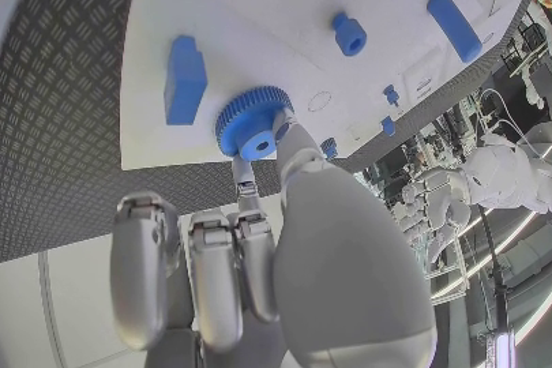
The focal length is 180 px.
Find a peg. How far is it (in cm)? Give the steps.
Position in the image: (346, 34)
Edge pixels: (338, 11), (358, 51)
Size in the image = √((358 - 338)² + (51 - 11)²) = 45 px
Real size ≈ 1.9 cm
Depth = focal length · real size / size in the image = 180 · 1.9 / 45 = 7.6 cm
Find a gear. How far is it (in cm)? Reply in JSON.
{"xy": [255, 121], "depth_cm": 11.6}
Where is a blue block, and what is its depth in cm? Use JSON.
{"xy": [184, 78], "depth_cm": 5.3}
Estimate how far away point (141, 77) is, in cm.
6.2
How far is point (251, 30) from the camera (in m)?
0.073
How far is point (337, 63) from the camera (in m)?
0.117
